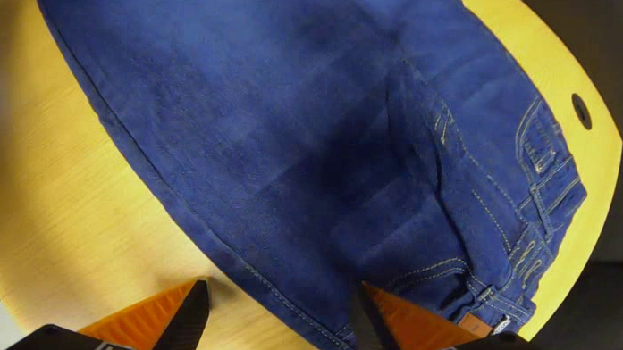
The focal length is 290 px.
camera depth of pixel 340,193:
163 millimeters.
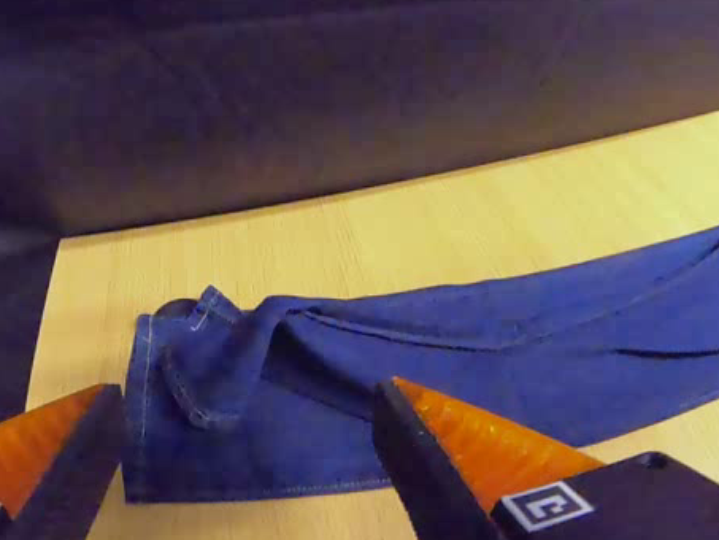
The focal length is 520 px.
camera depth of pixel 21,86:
245 millimeters.
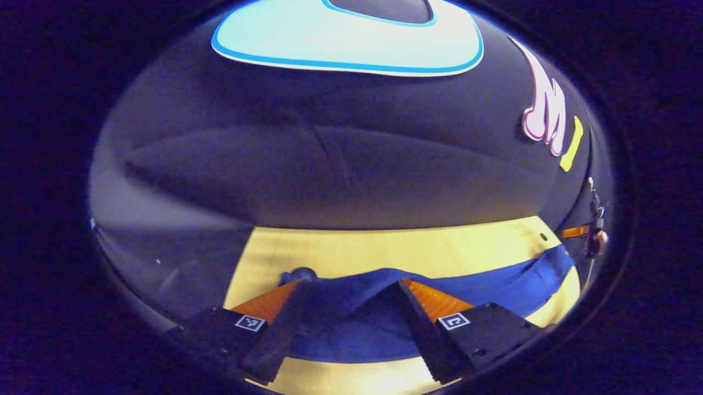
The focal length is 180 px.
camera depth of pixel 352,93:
135 millimeters.
